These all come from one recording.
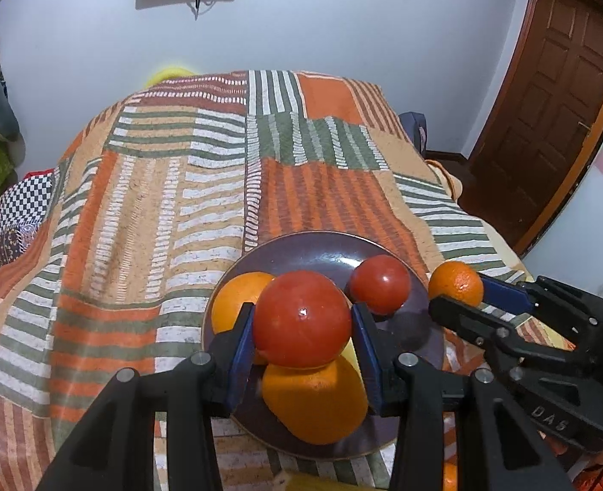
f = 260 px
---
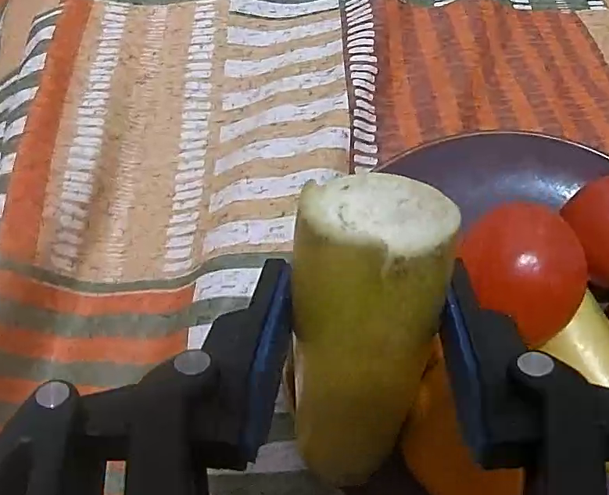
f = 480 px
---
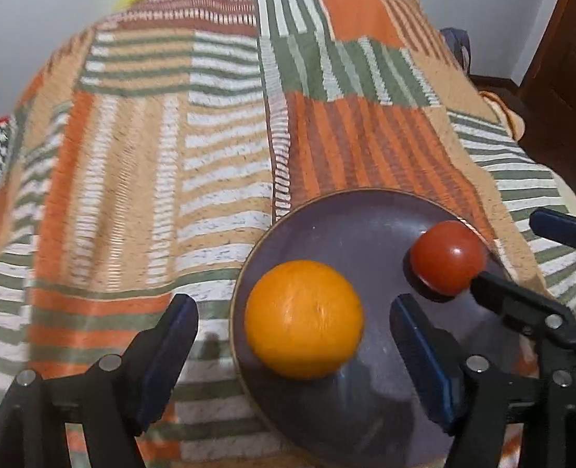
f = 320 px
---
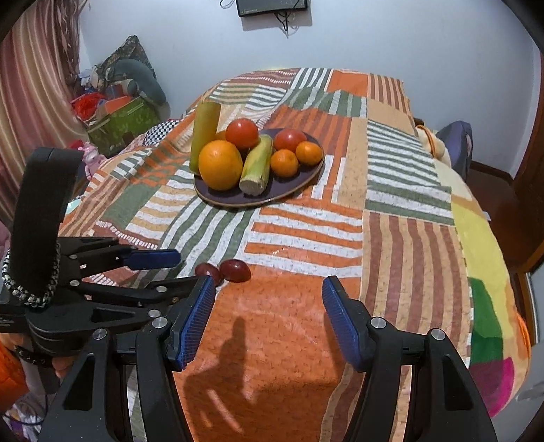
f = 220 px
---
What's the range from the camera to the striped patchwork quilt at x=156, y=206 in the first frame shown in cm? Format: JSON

{"result_cm": 26}

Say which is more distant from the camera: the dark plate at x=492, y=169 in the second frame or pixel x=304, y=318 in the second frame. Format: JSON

{"result": "dark plate at x=492, y=169 in the second frame"}

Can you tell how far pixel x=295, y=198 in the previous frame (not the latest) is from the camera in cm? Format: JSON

{"result_cm": 25}

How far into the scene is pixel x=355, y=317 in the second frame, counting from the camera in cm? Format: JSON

{"result_cm": 10}

